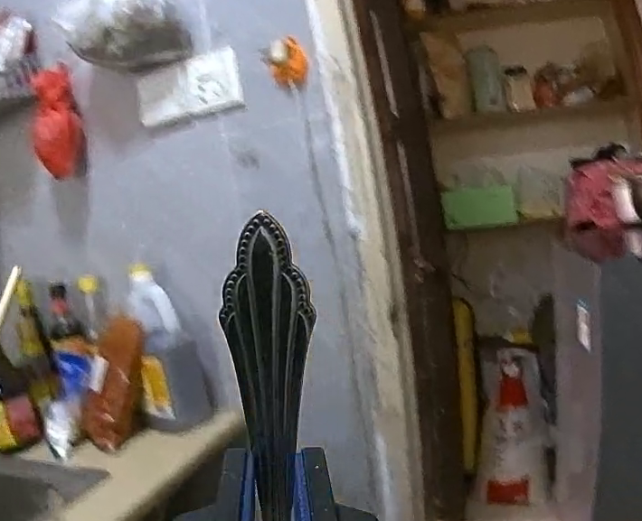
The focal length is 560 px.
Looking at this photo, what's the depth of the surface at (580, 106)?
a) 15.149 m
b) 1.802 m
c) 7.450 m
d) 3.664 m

b)

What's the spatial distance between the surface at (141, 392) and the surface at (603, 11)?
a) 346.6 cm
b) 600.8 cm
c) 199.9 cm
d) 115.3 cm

c)

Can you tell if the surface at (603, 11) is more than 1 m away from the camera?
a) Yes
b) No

a)

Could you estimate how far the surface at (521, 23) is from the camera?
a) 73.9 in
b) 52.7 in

a)

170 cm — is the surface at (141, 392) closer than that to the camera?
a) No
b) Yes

b)

